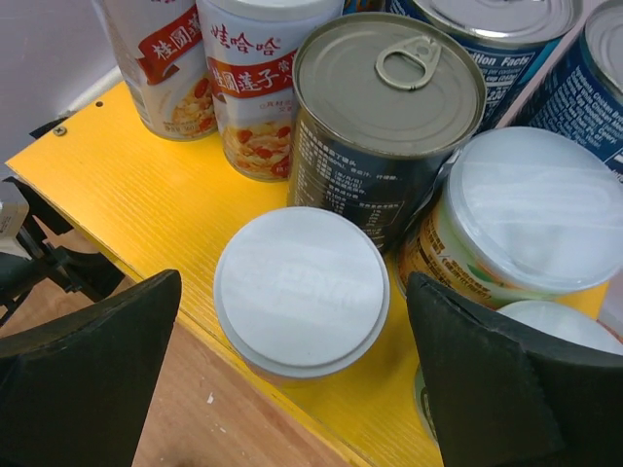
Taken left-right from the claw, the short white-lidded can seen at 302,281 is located 0.4 cm to the right.
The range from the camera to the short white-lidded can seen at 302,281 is 12.9 cm.
